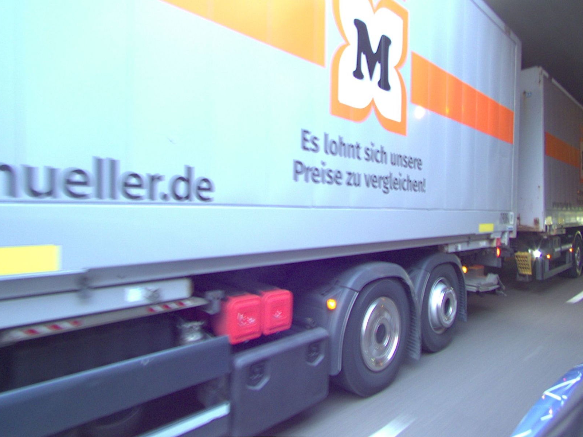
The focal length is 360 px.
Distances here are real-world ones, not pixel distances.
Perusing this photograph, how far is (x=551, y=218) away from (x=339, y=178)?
19.7ft

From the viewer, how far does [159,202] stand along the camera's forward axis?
1.65m

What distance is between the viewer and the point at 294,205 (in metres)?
2.22

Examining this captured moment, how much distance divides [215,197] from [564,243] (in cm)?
830

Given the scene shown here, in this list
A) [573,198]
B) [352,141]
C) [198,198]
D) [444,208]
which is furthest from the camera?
[573,198]

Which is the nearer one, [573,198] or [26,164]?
[26,164]

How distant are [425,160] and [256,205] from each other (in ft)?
6.99

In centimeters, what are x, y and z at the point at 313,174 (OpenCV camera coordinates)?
(13, -26, 222)

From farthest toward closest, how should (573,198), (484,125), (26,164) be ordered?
(573,198) > (484,125) > (26,164)

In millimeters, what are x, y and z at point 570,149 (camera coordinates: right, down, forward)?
(5696, -1355, 7816)

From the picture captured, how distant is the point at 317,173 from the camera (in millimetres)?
2345

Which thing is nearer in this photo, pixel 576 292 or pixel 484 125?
pixel 484 125

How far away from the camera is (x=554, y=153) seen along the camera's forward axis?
6.91 m

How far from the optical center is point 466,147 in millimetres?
4111

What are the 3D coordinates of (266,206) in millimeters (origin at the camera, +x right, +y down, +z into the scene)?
(-142, -65, 2056)

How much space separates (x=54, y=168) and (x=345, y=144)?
5.63ft

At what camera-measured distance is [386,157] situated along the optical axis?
280cm

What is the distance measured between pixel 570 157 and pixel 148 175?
9023 millimetres

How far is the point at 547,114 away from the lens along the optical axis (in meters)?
6.37

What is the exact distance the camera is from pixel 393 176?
289 cm

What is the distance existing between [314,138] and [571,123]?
8.07 meters

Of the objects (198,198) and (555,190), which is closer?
(198,198)

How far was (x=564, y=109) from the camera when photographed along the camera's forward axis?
738 cm
